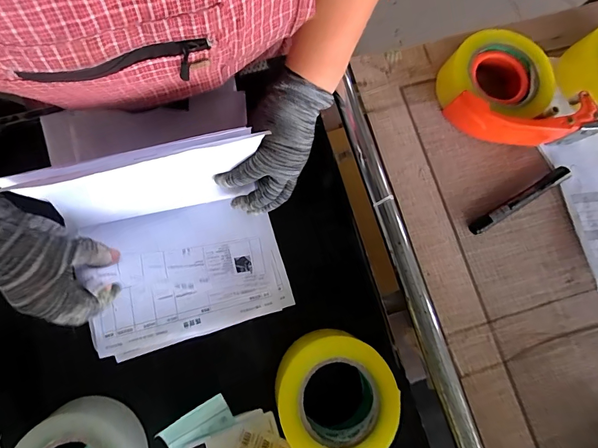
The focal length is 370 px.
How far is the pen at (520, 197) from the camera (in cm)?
43.7
